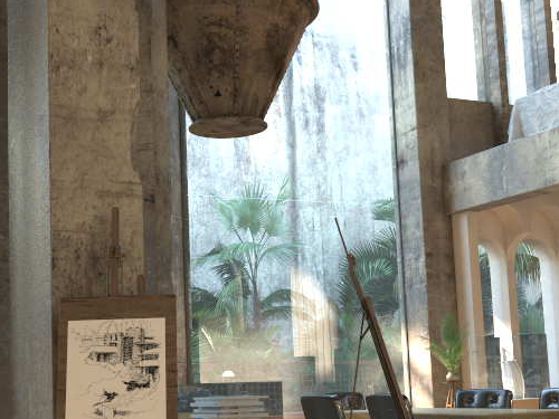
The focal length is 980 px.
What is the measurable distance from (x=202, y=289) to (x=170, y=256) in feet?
141

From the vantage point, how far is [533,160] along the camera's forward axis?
12788 mm

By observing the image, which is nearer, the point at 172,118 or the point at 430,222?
the point at 172,118

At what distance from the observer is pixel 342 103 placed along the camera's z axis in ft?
196

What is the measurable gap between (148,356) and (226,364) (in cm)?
4263

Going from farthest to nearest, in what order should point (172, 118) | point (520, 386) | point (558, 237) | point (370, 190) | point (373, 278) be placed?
1. point (370, 190)
2. point (373, 278)
3. point (520, 386)
4. point (558, 237)
5. point (172, 118)

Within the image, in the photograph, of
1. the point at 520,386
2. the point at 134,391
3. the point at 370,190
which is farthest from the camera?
the point at 370,190

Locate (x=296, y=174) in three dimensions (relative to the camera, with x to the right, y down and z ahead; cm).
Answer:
(95, -195, 5674)

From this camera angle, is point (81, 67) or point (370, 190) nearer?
point (81, 67)

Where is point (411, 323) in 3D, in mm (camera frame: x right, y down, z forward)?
(1862, 1622, 14106)

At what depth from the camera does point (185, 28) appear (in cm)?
979

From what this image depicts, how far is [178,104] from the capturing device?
42.8 ft

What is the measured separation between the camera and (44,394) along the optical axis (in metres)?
6.03

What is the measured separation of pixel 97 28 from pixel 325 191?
166ft

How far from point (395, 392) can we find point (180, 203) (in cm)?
687

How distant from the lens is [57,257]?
6.04 meters

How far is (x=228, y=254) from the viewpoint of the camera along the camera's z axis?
170 feet

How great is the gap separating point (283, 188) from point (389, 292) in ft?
31.0

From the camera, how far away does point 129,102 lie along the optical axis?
6.47m

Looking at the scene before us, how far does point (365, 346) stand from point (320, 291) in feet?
15.6

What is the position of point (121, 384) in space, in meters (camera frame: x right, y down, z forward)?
(-0.90, 1.01, 5.54)

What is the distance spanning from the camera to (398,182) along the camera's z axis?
14.6 metres

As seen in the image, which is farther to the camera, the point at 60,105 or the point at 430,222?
the point at 430,222
